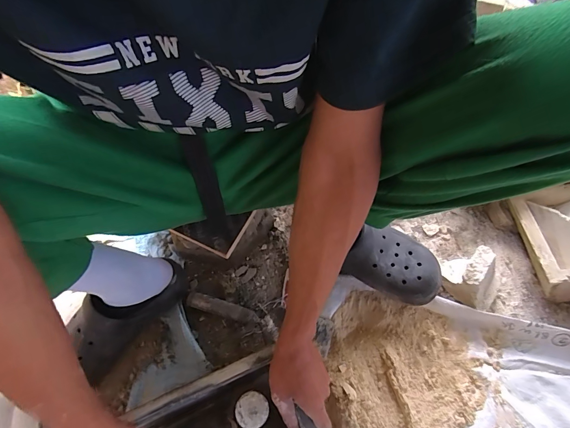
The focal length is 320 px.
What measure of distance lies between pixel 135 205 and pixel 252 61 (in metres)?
0.222

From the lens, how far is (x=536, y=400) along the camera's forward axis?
49.5 centimetres

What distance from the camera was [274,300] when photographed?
59.6 cm

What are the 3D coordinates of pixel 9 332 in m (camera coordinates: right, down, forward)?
(-0.220, 0.095, 0.262)

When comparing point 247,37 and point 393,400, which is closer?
point 247,37

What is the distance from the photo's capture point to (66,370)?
30.7 cm

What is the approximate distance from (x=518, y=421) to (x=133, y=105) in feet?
2.174

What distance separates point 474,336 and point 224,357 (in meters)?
0.437

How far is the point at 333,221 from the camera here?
0.312 meters

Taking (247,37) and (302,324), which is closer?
(247,37)

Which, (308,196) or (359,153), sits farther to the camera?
(308,196)

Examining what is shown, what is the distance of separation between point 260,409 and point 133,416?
15.6 centimetres

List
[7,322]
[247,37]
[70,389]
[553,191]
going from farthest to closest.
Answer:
1. [553,191]
2. [70,389]
3. [7,322]
4. [247,37]

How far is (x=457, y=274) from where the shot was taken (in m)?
0.553

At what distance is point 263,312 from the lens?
583 millimetres

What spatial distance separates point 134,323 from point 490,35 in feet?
1.907

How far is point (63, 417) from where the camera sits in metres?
0.302

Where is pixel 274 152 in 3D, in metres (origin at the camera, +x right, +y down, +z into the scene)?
(-0.012, -0.073, 0.376)

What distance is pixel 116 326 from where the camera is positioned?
493mm

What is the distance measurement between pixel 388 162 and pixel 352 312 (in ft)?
1.138

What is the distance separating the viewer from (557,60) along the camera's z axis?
7.51 inches

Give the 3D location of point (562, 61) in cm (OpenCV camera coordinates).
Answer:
(17.0, -9.3, 18.8)

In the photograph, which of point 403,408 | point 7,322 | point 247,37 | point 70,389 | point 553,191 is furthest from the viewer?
point 553,191
